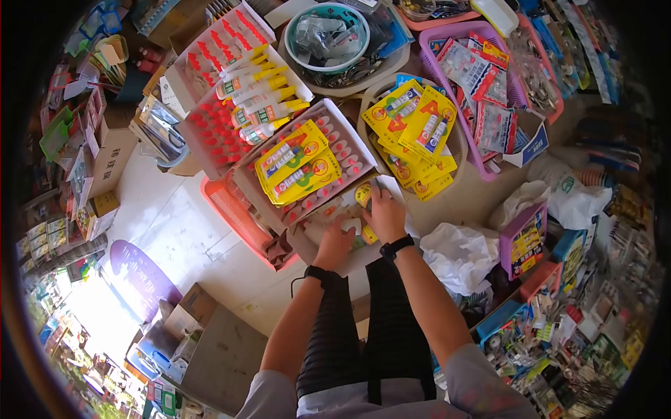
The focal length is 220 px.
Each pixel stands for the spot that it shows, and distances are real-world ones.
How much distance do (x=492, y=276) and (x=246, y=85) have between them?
5.207 feet

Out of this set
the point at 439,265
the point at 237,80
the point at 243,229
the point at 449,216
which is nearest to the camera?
the point at 237,80

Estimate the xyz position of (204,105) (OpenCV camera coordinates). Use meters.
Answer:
(-0.315, -0.246, 0.368)

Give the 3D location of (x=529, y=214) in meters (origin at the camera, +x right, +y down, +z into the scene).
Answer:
(1.057, 0.006, 0.882)

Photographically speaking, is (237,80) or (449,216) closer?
(237,80)

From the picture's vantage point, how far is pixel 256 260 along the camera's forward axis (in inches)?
47.66

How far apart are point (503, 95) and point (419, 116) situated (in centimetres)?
32.1

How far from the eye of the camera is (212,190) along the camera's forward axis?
66.1cm

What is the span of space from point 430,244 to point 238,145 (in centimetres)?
97.6

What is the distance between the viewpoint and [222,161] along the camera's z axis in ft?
1.385

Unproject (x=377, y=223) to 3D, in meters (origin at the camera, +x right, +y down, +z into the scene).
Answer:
(0.070, 0.021, 0.440)

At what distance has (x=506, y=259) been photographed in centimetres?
89.9

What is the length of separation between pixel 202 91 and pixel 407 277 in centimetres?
65.2

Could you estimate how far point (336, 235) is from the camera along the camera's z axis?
1.465 ft

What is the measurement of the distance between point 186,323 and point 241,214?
0.936 m

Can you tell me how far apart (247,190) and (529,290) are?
138.3cm

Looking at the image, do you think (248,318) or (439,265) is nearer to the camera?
(439,265)

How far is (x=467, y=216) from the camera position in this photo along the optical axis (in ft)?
3.854

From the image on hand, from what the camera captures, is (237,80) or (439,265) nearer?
(237,80)

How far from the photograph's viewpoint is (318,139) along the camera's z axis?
401 mm

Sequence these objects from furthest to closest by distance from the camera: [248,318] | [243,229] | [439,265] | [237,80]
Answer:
[248,318] → [439,265] → [243,229] → [237,80]

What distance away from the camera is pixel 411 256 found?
384 mm

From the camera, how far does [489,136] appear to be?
0.460 meters
